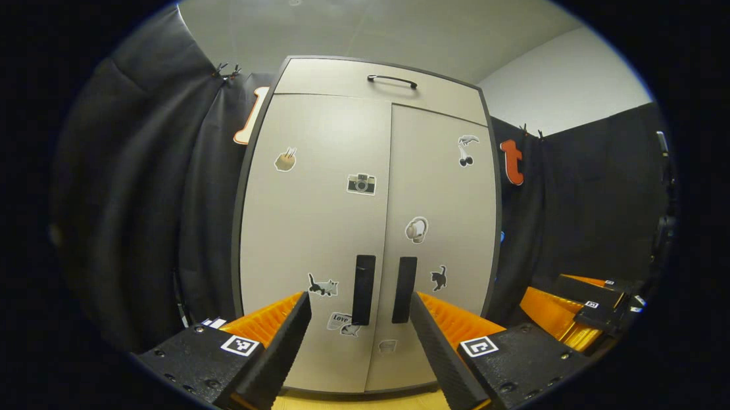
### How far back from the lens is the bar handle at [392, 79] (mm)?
The camera's distance to the bar handle at [392, 79] comes out to 372 millimeters.

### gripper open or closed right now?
It's open, with a clear gap between the fingers.

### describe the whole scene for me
A pale cabinet with two doors and a drawer above them stands in front of the gripper, with several stickers on the doors. Dark curtains hang on both sides, with orange-red letter shapes on them. Another orange and black gripper-like device is visible at the right.

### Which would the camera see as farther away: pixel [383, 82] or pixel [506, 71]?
In terms of distance to the camera, between pixel [383, 82] and pixel [506, 71] the larger belongs to pixel [506, 71].

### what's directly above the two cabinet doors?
a drawer with a curved handle

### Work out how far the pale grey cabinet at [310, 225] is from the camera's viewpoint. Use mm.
The pale grey cabinet at [310, 225] is at a depth of 299 millimeters.

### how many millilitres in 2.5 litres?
2.5 litres is 2500 millilitres.

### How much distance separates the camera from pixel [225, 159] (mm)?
The scene depth at pixel [225, 159] is 620 millimeters.

